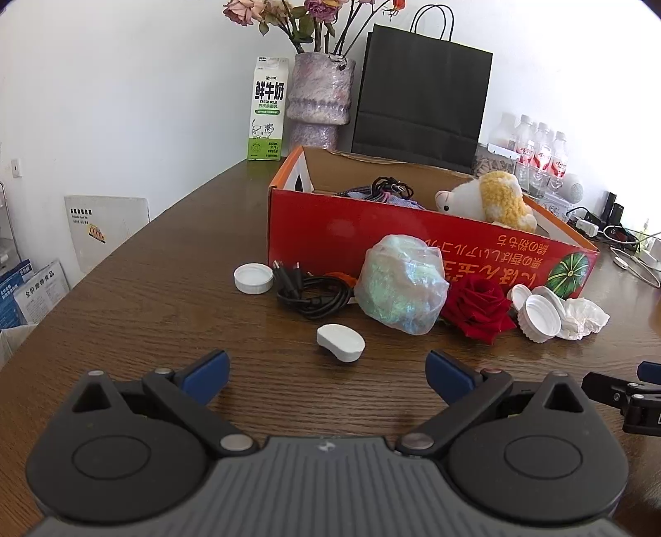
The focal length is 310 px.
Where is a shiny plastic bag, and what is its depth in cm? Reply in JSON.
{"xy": [403, 289], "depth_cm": 18.2}
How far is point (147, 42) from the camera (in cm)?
54.0
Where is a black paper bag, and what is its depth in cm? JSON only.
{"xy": [422, 99], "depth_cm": 52.1}
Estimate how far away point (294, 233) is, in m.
0.224
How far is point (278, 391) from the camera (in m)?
0.156
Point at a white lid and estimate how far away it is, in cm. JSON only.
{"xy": [253, 278], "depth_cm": 22.6}
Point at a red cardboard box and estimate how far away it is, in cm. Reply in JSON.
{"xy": [372, 231], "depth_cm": 22.1}
